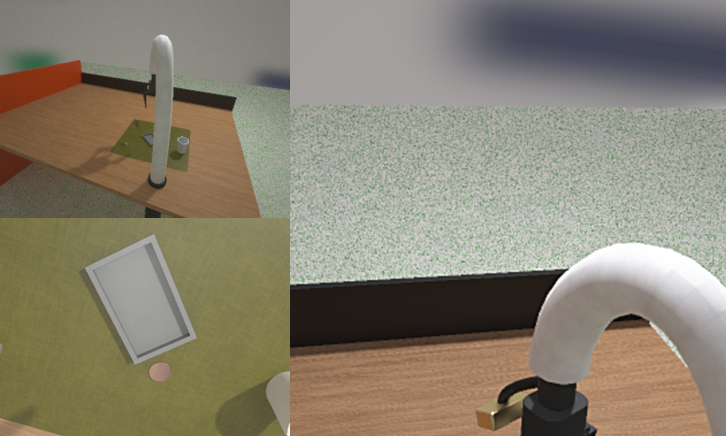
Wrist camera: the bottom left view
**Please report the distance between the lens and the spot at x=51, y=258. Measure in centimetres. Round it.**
32cm

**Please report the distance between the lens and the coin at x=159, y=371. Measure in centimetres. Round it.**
36cm

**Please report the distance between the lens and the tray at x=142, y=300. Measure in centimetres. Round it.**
33cm

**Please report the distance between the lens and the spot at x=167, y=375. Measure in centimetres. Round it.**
36cm

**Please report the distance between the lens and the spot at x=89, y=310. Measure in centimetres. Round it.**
33cm

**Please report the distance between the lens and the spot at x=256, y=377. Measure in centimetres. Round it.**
36cm

